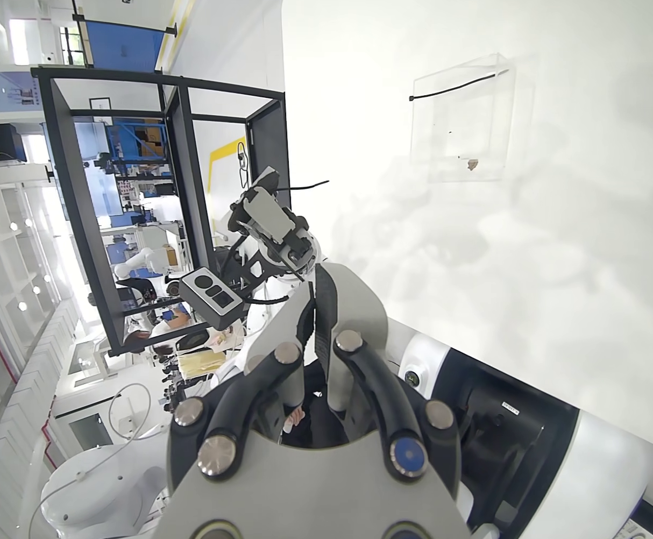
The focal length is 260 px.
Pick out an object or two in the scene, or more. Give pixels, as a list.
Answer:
- pale wall poster (8,93)

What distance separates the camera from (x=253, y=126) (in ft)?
3.594

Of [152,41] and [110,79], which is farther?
[152,41]

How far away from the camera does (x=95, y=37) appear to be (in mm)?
2472

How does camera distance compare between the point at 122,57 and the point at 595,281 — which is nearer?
the point at 595,281

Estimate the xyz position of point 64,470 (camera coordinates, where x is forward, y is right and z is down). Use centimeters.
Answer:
(30.1, -34.1, 26.4)

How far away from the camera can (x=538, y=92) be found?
234 mm

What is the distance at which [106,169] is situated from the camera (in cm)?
323.4

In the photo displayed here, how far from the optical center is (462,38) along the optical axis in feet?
0.894

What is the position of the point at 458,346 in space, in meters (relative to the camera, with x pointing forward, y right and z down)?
(0.365, 0.183, 0.110)

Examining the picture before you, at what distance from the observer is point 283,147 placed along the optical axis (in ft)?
3.093

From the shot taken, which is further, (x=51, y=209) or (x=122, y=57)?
(x=51, y=209)

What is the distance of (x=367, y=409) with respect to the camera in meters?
0.074

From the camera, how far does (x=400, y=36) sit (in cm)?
32.7

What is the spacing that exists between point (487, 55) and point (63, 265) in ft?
19.312

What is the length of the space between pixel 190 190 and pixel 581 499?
1313mm

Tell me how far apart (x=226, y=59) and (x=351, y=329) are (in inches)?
106.49

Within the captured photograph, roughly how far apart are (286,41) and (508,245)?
581mm
